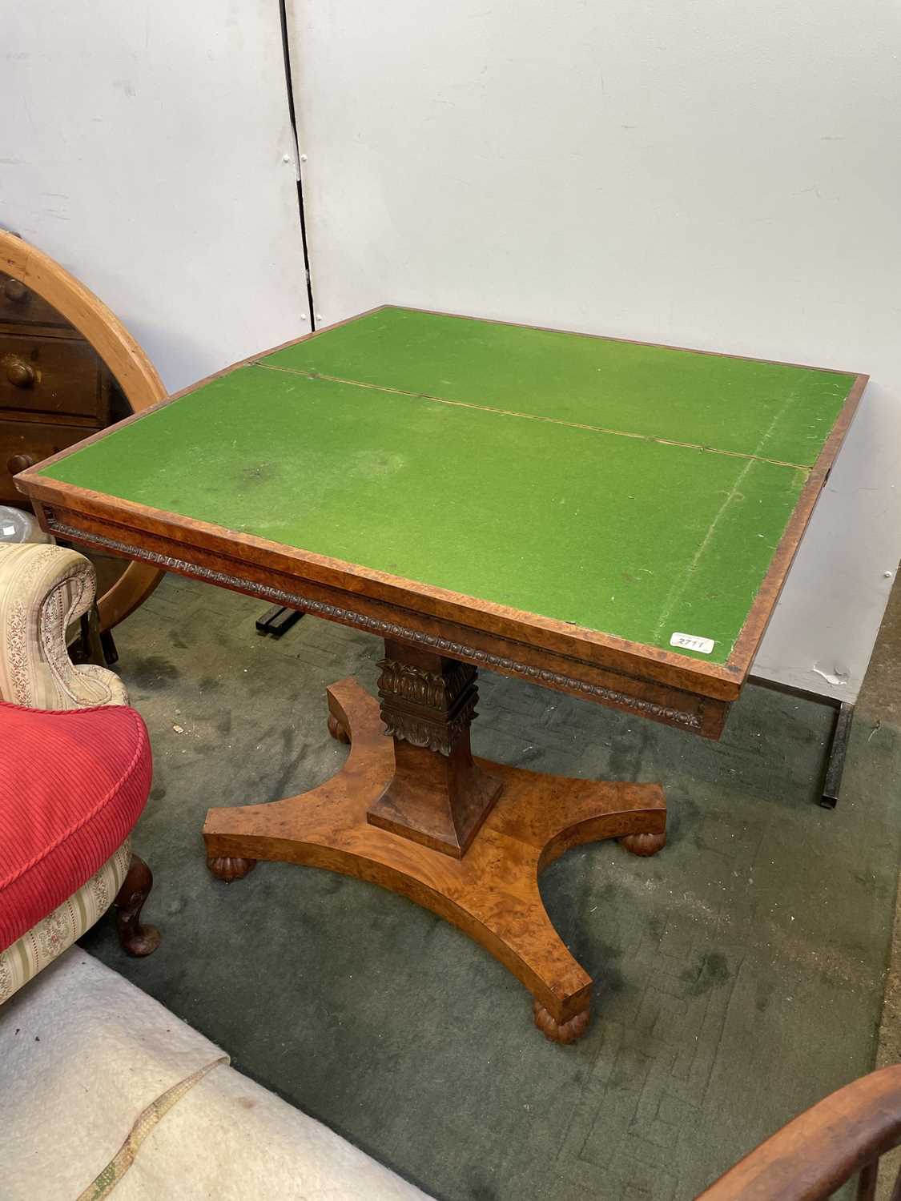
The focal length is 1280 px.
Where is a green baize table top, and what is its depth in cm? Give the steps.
Position in the image: (497, 463)
Opposite edges: (47, 470), (798, 488)
Size in pixels = sqrt((798 - 47)^2 + (488 - 470)^2) = 751 px
True size ≈ 92.3 cm
Depth = focal length * true size / size in pixels = 1280 * 92.3 / 751 = 157.3 cm
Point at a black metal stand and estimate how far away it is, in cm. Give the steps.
Position in the image: (834, 740)
Opposite edges: (802, 688), (838, 802)
Size in pixels = sqrt((838 - 802)^2 + (802 - 688)^2) = 120 px
True size ≈ 19.2 cm
Depth = focal length * true size / size in pixels = 1280 * 19.2 / 120 = 204.8 cm
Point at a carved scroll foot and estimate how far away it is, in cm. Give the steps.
Position in the image: (132, 910)
Opposite edges: (134, 855), (136, 955)
Size in pixels = sqrt((136 - 134)^2 + (955 - 855)^2) = 100 px
True size ≈ 13.6 cm
Depth = focal length * true size / size in pixels = 1280 * 13.6 / 100 = 174.1 cm
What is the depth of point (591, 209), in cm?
196.6
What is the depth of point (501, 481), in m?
1.529
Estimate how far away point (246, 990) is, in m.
1.721
